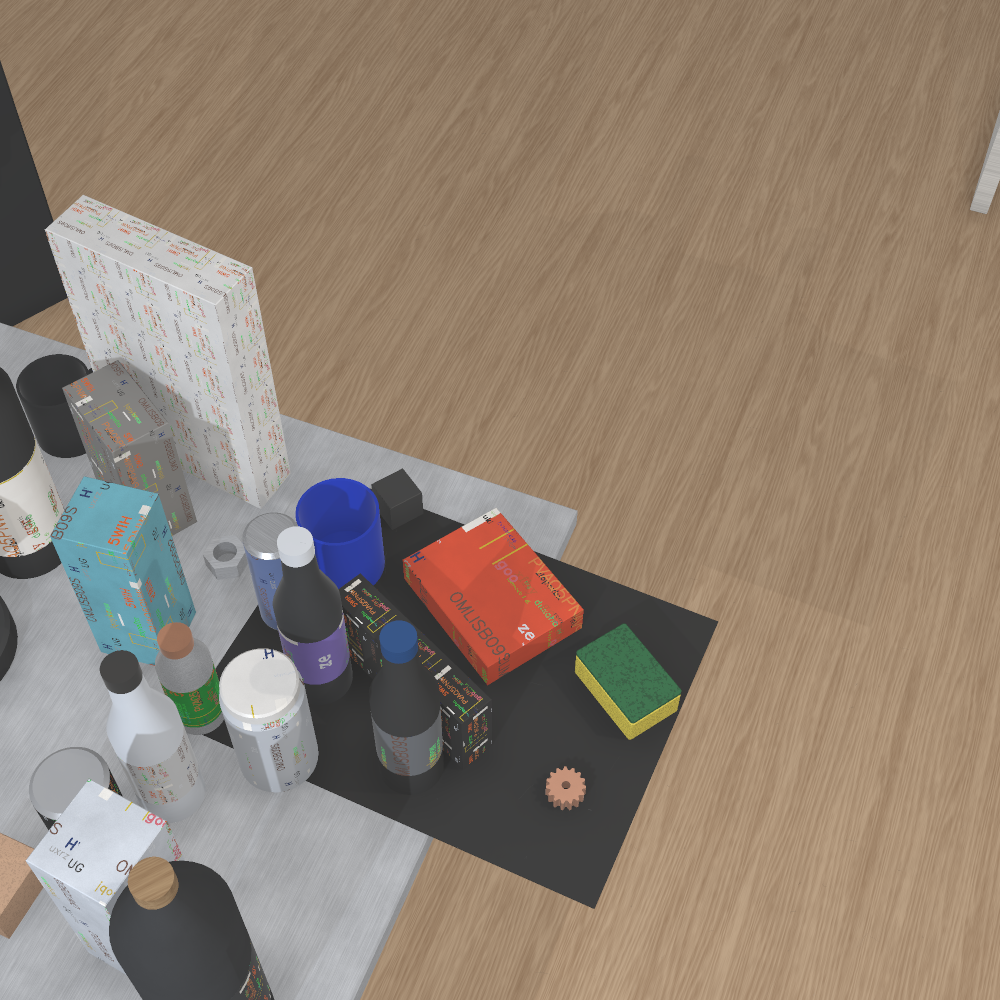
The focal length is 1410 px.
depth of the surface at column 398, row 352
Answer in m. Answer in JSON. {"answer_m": 2.49}
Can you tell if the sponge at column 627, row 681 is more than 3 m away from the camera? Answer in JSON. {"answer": false}
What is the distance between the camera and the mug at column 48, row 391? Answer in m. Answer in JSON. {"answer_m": 1.53}
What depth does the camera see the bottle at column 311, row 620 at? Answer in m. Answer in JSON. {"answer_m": 1.23}
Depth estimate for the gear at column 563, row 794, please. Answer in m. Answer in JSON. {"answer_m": 1.27}
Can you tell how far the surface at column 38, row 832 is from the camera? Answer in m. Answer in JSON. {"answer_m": 1.27}
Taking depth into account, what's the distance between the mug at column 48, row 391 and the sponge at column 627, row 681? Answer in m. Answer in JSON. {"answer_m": 0.71}
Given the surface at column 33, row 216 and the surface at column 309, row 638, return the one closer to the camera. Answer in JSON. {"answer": "surface at column 309, row 638"}
